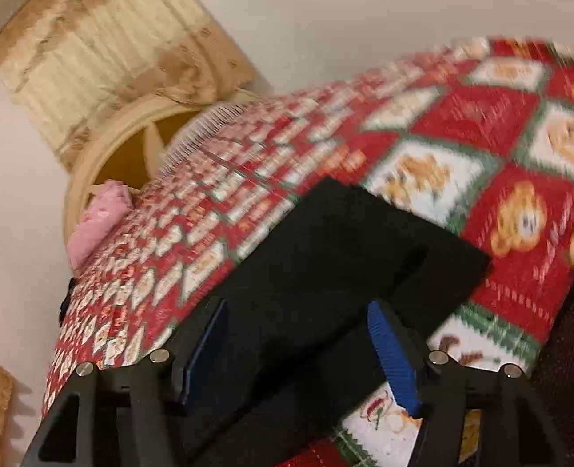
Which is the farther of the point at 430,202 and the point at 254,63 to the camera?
the point at 254,63

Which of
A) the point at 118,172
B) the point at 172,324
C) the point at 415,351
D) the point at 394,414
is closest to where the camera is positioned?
the point at 415,351

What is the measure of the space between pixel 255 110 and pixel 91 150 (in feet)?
4.248

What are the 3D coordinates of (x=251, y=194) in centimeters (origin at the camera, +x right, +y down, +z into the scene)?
(-6.7, -7.3, 50.4)

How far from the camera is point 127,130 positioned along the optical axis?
1.576 m

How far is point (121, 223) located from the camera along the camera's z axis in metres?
1.371

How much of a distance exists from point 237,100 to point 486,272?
201.9 centimetres

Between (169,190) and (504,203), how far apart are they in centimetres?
115.4

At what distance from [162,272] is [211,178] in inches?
14.26

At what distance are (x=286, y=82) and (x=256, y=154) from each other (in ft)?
5.306

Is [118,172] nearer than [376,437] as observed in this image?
No

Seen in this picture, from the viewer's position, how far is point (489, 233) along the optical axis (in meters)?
0.115

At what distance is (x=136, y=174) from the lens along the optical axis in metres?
1.727

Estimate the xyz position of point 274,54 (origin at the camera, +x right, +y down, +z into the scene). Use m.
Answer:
(-0.110, -1.401, 1.797)

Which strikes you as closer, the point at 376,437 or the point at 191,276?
the point at 376,437

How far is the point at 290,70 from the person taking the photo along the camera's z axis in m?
1.898

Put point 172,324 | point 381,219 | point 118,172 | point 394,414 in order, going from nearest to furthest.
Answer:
1. point 394,414
2. point 381,219
3. point 172,324
4. point 118,172

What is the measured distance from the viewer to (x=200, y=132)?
1496 mm

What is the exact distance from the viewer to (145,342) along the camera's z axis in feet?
1.149

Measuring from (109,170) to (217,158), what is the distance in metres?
1.251

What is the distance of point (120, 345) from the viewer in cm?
43.0

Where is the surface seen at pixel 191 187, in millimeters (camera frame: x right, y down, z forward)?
(-316, -148, 850)

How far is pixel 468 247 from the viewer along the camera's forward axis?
11.9 cm
